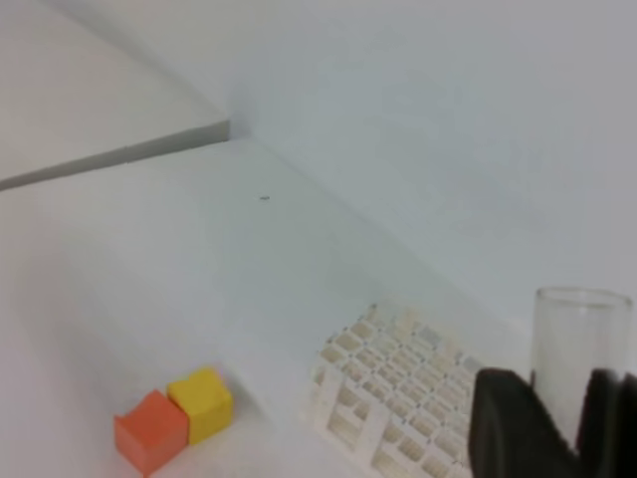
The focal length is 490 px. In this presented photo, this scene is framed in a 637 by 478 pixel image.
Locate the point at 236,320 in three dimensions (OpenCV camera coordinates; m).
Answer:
(-0.087, 0.100, 0.533)

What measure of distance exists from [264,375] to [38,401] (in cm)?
19.7

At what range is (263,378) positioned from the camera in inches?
18.81

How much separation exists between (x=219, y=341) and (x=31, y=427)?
175 mm

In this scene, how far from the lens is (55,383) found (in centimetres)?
44.8

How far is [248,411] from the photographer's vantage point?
44.6cm

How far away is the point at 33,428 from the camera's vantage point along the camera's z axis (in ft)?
1.347

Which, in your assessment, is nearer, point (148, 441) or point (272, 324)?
point (148, 441)

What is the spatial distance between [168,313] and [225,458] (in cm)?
17.8

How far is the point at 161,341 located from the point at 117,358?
0.043m

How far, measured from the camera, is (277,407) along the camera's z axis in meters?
0.453

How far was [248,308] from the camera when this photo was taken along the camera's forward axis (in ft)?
1.798

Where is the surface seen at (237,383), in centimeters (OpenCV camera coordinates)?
(-7.6, 14.9, 47.0)

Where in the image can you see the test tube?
(579, 340)

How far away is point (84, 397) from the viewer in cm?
44.0

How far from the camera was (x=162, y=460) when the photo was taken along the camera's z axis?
39.2cm
